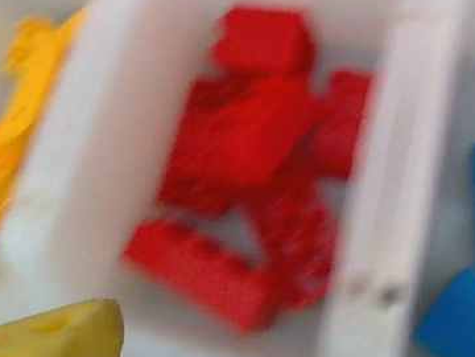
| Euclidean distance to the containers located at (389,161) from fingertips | 7 cm |
